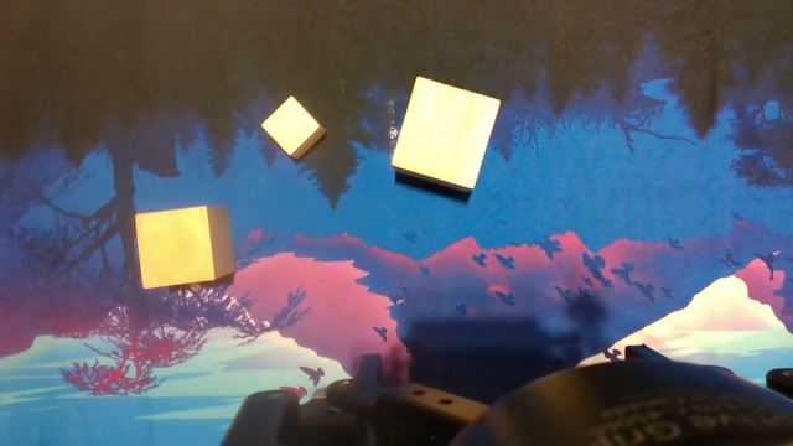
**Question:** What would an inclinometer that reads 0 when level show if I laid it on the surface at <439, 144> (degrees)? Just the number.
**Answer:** 5

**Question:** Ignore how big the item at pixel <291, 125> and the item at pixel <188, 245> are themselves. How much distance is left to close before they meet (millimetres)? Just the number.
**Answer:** 60

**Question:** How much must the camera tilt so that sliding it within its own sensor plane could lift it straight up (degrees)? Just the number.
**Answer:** 89

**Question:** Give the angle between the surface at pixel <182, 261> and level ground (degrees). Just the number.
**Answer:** 1

